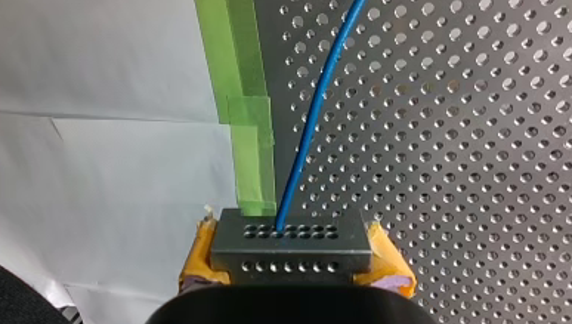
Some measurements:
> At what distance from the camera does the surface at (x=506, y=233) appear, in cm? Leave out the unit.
39.8
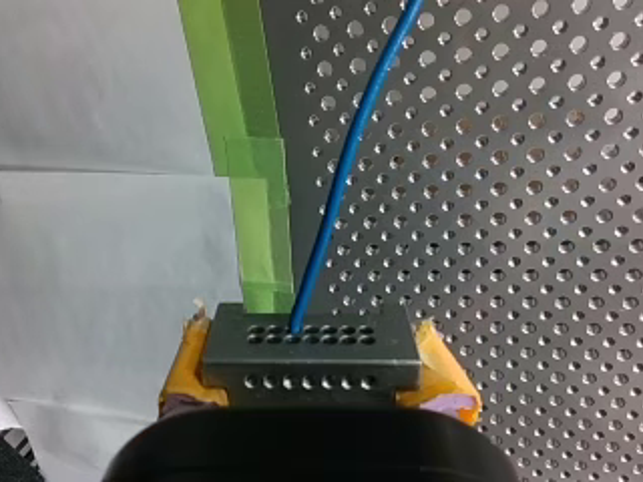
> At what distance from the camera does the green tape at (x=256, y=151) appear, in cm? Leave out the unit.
39.7
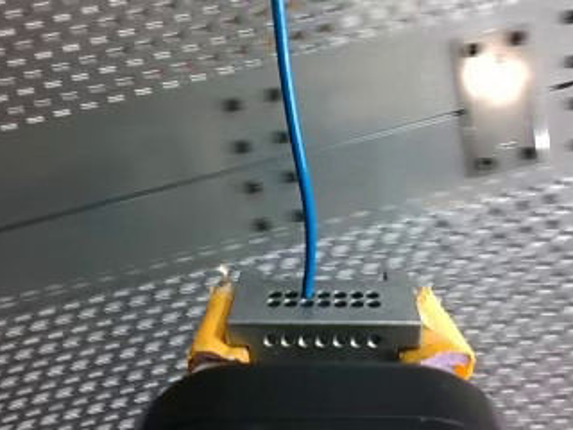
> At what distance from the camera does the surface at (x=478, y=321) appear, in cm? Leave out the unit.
42.0
